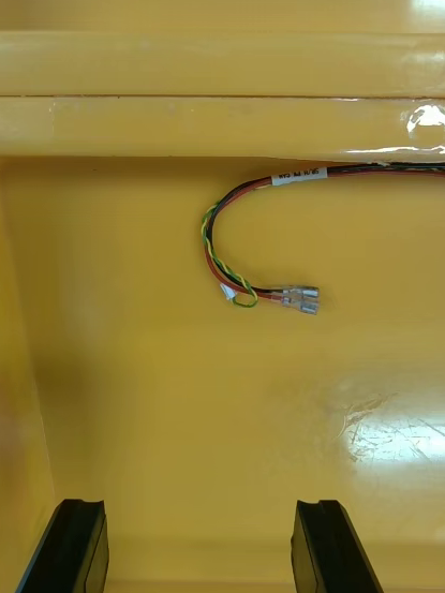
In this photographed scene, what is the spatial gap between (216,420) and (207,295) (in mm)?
73

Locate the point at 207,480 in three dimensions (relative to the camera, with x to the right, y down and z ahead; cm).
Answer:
(-0.9, 10.8, 24.5)

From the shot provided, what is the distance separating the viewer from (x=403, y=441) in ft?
0.780

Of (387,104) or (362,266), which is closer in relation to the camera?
(387,104)

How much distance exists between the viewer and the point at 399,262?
7.92 inches

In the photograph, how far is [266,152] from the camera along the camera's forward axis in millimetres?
120

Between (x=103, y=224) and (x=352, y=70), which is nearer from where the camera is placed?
(x=352, y=70)

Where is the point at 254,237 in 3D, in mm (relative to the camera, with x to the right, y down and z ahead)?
(14, -27, 195)

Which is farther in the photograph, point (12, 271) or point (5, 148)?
point (12, 271)

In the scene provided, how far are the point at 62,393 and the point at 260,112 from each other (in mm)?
176

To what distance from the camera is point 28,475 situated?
0.716 ft

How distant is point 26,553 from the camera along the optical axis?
21.6 cm

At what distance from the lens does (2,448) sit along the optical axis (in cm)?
19.3

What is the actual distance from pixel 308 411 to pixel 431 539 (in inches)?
5.10

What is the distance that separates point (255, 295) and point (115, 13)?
5.07 inches

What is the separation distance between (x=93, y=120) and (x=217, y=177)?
77 millimetres

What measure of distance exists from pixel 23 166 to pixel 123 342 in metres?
0.094

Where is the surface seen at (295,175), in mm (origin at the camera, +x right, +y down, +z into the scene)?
(31, -52, 184)

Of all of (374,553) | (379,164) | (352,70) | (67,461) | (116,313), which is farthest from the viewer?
(374,553)

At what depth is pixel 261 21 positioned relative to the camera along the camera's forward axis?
16.5 cm

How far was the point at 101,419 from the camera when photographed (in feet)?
0.750

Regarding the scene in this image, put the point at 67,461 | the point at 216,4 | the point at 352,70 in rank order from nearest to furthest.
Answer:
the point at 352,70, the point at 216,4, the point at 67,461

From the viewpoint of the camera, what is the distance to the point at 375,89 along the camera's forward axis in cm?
11.5
